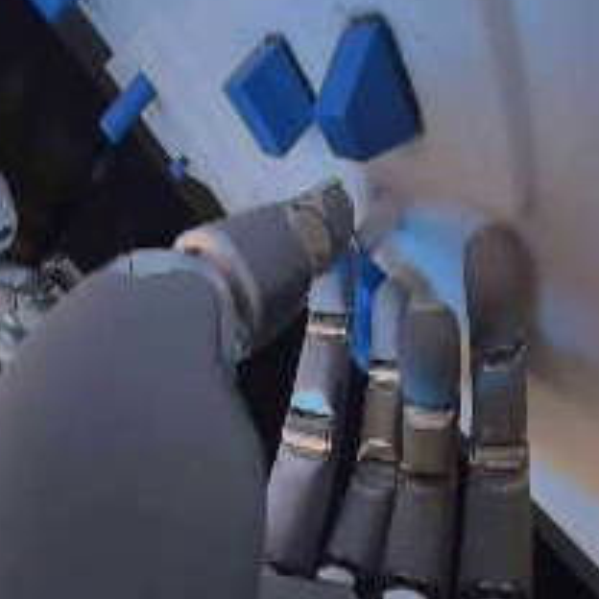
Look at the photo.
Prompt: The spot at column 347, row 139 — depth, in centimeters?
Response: 7.6 centimeters.

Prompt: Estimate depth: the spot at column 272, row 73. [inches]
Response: 4.0 inches.

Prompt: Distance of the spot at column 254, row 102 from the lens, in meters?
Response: 0.101 meters.

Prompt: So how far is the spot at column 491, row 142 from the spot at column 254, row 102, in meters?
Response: 0.060 meters.

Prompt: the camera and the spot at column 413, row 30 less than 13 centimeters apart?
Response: Yep.

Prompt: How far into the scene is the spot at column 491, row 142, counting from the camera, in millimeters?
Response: 72 millimeters.

